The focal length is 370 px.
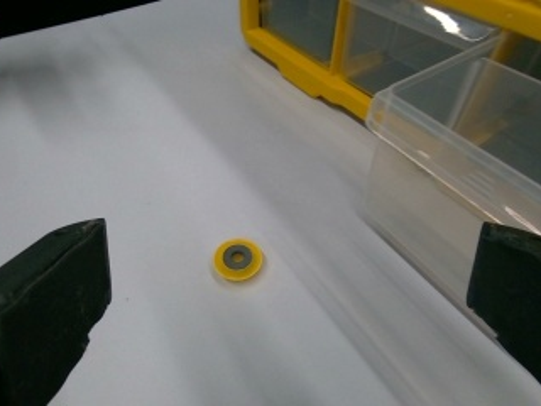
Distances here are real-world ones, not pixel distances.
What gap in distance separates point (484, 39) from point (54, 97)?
0.358 metres

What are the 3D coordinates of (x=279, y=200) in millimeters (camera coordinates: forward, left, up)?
(260, -6, 2)

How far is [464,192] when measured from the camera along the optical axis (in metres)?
0.142

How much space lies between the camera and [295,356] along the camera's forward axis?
0.190 meters

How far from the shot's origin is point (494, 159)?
0.450ft

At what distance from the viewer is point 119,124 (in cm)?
31.9

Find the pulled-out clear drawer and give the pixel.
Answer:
(487, 161)

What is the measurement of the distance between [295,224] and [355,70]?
146 mm

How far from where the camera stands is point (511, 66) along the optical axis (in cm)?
21.1

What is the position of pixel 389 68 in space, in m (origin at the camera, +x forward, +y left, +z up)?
(0.277, -0.088, 0.100)

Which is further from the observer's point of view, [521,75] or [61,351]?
[521,75]

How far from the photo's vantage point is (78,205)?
10.06 inches

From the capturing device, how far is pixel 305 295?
212 mm

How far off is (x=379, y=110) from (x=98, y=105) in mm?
277

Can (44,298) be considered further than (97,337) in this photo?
No

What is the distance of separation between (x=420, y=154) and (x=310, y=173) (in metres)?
0.128

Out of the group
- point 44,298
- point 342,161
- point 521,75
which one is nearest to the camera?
point 44,298

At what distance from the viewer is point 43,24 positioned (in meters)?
0.465

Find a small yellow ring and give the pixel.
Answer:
[239, 257]
